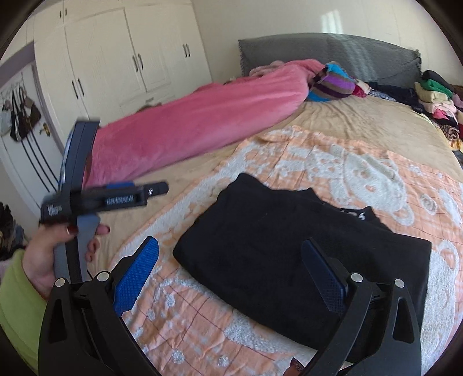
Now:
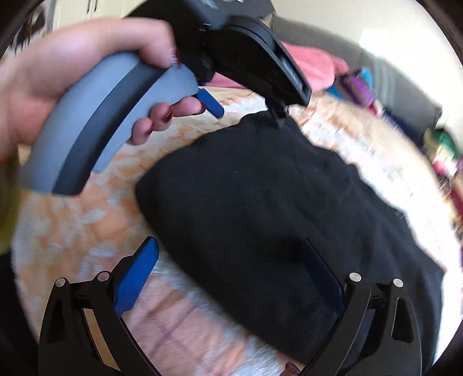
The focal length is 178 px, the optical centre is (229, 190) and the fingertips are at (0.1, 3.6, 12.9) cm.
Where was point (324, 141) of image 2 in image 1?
[293, 173]
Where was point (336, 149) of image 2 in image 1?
[303, 176]
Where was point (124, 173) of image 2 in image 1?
[165, 244]
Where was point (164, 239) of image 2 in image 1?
[193, 274]
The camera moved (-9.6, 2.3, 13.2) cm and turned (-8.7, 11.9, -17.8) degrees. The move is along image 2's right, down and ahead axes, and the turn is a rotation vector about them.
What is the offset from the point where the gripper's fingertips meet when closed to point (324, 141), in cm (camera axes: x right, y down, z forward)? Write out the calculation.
Same point in image 1: (293, 173)
Lens distortion: too large to triangulate
Depth ≈ 28.6 cm
Right of the camera ≈ 17.4 cm
Down from the camera ≈ -8.9 cm
Offset = (right, down, depth) - fingertips = (17.4, -8.9, 28.6) - (0.1, 3.6, 12.9) = (17.3, -12.5, 15.7) cm
Between the fingers? no
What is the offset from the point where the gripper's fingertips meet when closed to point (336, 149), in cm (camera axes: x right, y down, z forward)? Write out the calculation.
Same point in image 1: (303, 176)
Lens distortion: too large to triangulate
Depth ≈ 27.9 cm
Right of the camera ≈ 19.6 cm
Down from the camera ≈ -7.5 cm
Offset = (right, down, depth) - fingertips = (19.6, -7.5, 27.9) - (0.1, 3.6, 12.9) = (19.5, -11.1, 15.0) cm
Between the fingers? no
